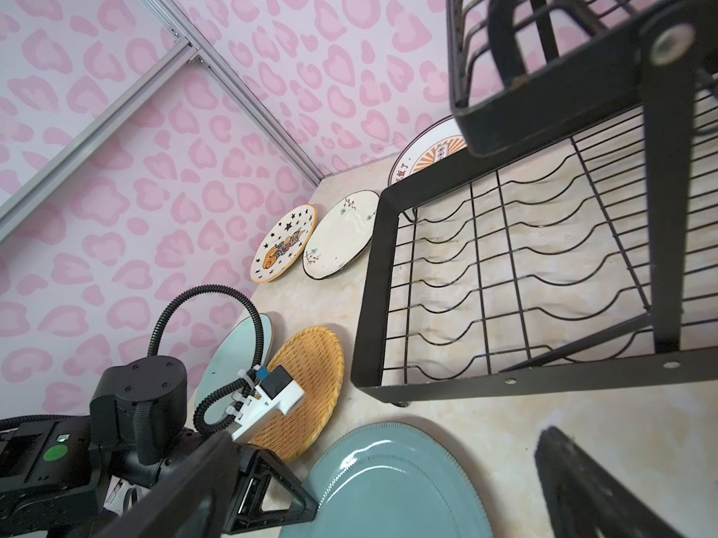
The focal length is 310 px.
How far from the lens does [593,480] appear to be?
63 millimetres

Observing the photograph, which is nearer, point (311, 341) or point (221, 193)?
point (311, 341)

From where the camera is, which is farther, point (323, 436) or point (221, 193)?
point (221, 193)

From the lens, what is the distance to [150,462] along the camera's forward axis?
304 mm

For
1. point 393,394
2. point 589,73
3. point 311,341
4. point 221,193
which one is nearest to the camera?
point 589,73

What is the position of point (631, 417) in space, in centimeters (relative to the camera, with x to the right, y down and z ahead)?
(19.9, 10.2, 20.8)

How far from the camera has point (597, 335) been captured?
0.758ft

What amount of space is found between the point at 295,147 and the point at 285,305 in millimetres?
460

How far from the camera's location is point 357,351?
1.097 ft

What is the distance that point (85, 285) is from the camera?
63.4cm

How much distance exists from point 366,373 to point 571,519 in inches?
10.63

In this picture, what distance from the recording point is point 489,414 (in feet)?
0.892

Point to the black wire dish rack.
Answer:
(374, 291)

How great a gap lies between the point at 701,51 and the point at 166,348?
0.855 meters

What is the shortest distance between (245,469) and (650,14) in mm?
379

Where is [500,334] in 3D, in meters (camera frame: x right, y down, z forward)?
(0.136, 0.059, 0.284)

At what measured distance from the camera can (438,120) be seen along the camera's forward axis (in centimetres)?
60.2

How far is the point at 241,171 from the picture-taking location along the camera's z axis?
81.5 cm
